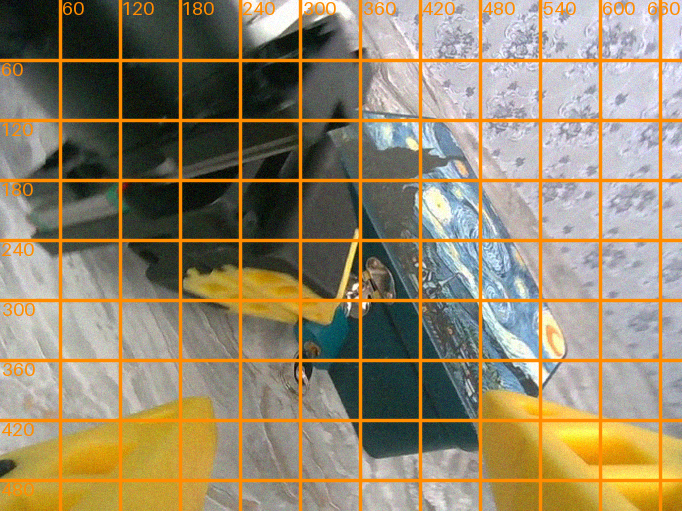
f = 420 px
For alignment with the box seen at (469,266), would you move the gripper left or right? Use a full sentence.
The lateral correction needed for the box seen at (469,266) is to the right.
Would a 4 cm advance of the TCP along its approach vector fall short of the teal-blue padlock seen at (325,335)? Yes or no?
Yes
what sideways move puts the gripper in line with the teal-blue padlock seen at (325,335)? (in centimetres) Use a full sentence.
The off-center distance of the teal-blue padlock seen at (325,335) from the gripper centerline is 0.8 cm left.
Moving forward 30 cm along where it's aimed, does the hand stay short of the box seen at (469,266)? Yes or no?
No
